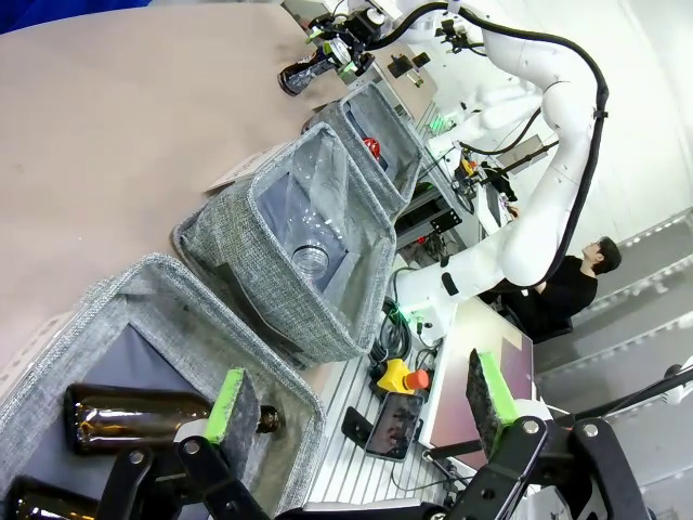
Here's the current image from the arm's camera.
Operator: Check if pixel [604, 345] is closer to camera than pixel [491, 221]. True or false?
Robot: false
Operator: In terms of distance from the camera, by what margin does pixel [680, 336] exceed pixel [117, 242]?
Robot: It's 174.0 cm farther away.
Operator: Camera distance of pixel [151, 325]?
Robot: I'd say 31.7 cm.
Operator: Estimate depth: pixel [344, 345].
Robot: Somewhere near 39.6 cm.
